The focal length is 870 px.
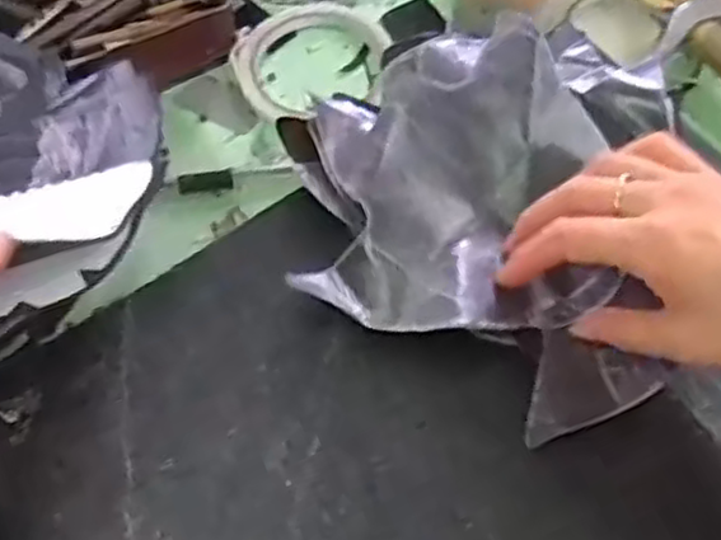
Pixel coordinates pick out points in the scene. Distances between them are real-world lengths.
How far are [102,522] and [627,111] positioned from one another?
324 millimetres

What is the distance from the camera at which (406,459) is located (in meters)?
0.393

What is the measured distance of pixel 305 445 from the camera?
39.7 centimetres

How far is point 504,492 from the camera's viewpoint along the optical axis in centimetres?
38.7

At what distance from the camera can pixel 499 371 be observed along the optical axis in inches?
16.13

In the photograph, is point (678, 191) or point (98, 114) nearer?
point (678, 191)

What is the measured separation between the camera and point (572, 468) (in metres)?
0.393

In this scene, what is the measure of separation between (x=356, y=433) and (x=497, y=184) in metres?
0.140

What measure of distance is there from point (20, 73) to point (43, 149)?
0.051m

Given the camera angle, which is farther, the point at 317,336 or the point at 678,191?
the point at 317,336

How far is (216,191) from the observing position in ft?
1.607

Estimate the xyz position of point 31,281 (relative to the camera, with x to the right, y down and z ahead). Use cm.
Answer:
(-13.6, 0.4, 36.6)

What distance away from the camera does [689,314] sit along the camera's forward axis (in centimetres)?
34.4

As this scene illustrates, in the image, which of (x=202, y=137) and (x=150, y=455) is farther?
(x=202, y=137)

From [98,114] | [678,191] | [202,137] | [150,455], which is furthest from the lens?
[202,137]

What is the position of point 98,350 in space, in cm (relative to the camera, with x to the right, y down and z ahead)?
(-12.3, 3.7, 41.8)

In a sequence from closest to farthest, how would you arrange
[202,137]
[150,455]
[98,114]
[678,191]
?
1. [678,191]
2. [150,455]
3. [98,114]
4. [202,137]

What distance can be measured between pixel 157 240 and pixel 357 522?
189 mm

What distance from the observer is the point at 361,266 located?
422mm

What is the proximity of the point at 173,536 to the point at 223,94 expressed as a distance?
266mm

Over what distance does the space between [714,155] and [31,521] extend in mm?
398

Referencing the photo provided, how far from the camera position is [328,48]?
544 mm

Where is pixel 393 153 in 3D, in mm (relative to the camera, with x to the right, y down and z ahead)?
(17, -60, 437)
